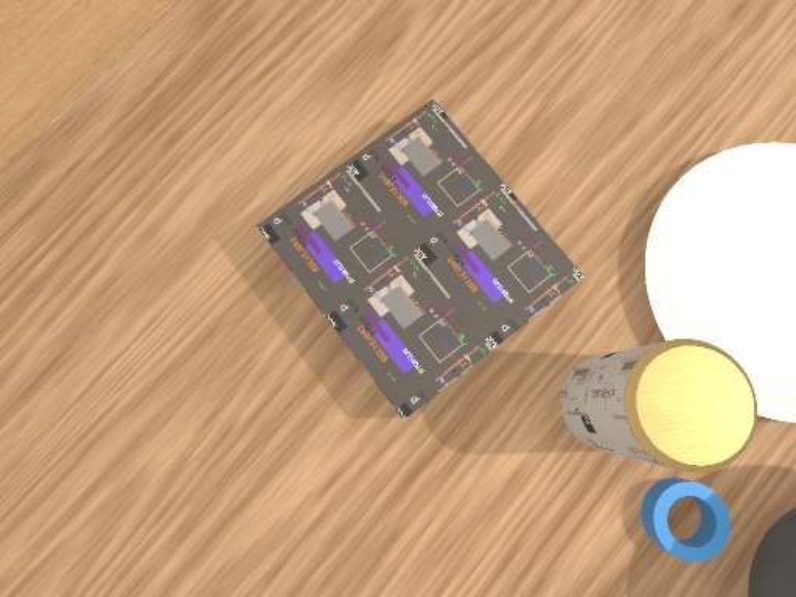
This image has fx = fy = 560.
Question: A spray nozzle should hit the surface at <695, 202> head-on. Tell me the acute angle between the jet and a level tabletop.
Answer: About 66 degrees

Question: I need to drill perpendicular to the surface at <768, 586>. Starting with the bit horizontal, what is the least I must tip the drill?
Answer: About 17 degrees

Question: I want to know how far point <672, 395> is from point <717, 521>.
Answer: About 5.9 in

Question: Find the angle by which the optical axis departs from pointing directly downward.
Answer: About 10 degrees

